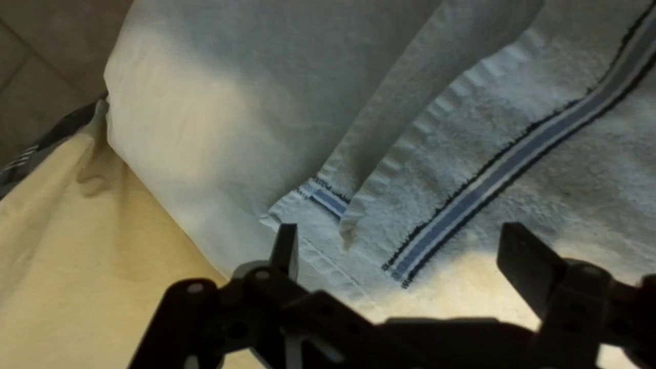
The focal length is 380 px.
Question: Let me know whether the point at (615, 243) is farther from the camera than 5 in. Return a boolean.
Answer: True

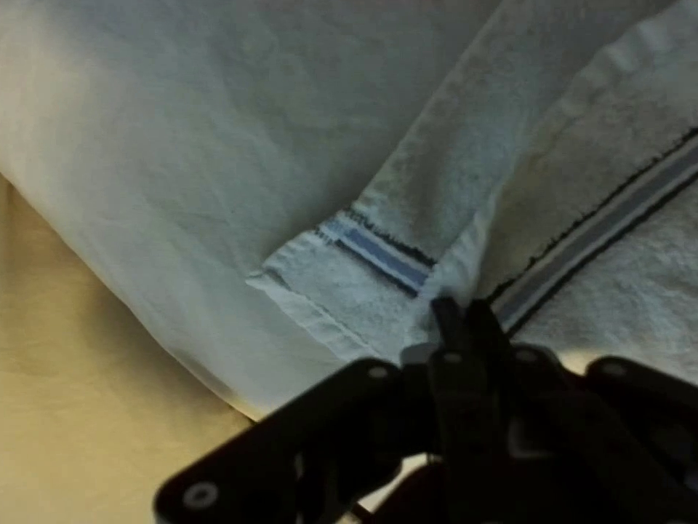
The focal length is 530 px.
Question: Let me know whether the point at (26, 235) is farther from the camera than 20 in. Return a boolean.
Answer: False

